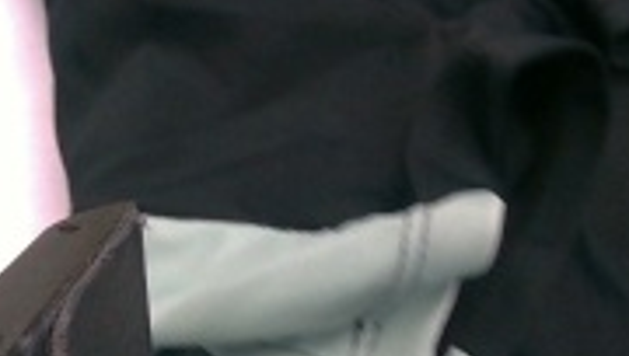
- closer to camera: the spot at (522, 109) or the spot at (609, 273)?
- The spot at (522, 109).
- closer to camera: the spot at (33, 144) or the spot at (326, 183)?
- The spot at (326, 183).
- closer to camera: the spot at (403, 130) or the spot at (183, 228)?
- The spot at (183, 228).
